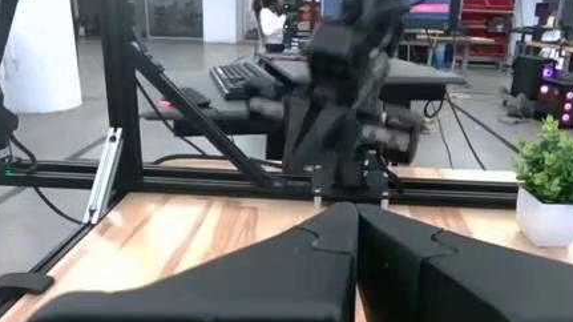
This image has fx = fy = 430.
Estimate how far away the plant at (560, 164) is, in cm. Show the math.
Real span ≈ 9.2 cm
Opposite edges: (559, 202), (561, 132)
Span in pixels = √((561 - 559)² + (202 - 132)²) = 70 px
Distance from the camera = focal length × real span / span in pixels = 430 × 9.2 / 70 = 56.5 cm
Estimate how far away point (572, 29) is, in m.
4.446
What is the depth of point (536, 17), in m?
4.737
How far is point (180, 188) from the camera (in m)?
0.702
